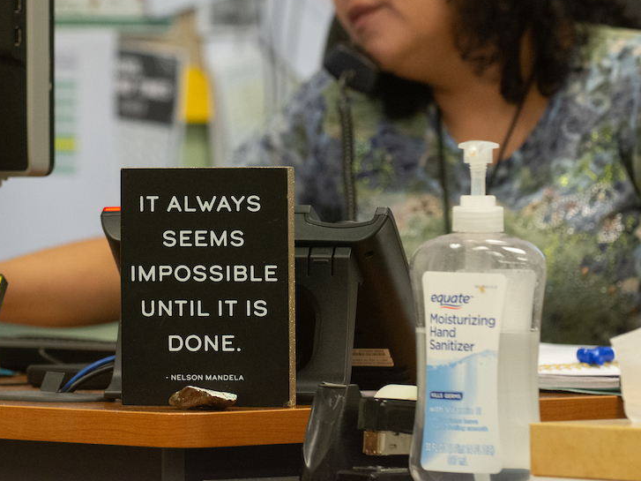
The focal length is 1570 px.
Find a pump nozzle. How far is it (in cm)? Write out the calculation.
Location: (478, 199)
Edges: (477, 140), (479, 231)
Size in pixels = √((479 − 477)² + (231 − 140)²) = 91 px
Physical size ≈ 6.0 cm
Distance = focal length × physical size ÷ size in pixels = 1570 × 6.0 ÷ 91 = 103.5 cm
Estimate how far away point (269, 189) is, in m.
1.11
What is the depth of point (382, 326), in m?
1.18
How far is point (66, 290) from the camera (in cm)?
161.2
